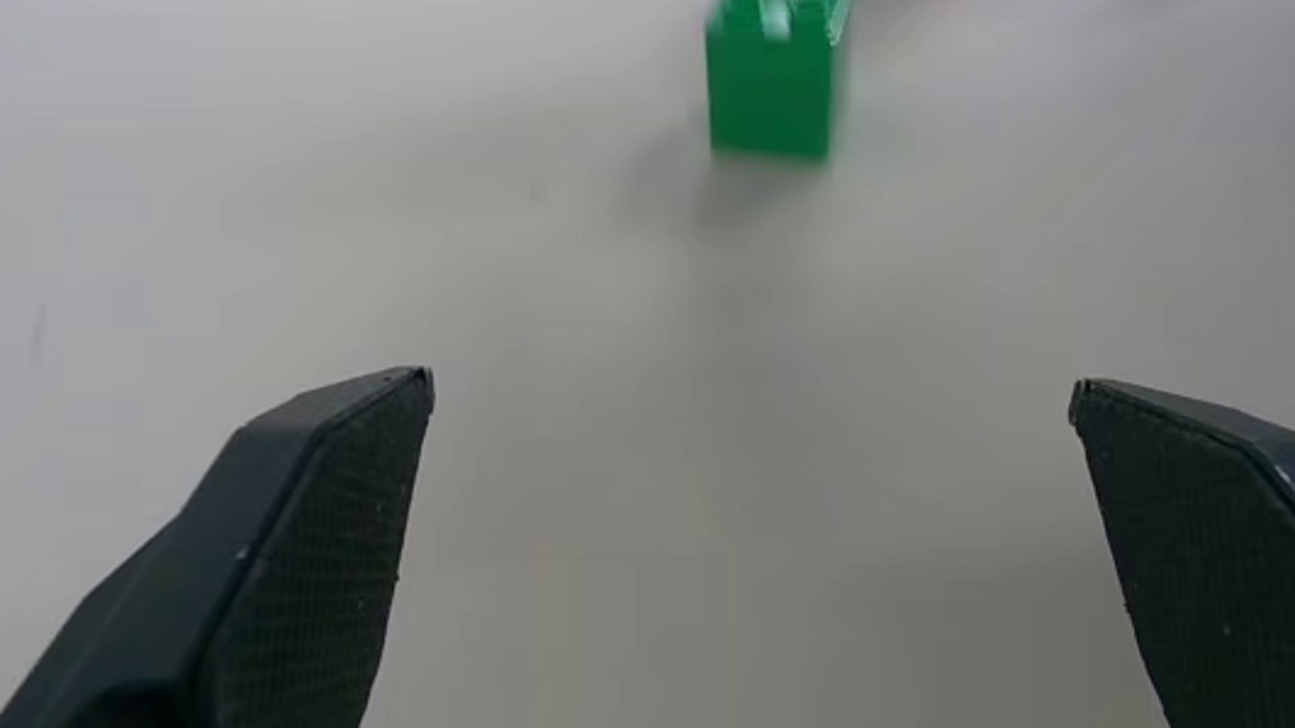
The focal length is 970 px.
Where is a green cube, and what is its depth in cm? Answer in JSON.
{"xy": [780, 15], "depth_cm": 23.5}
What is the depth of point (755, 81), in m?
0.239
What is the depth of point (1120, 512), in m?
0.093
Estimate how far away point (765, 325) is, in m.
0.212
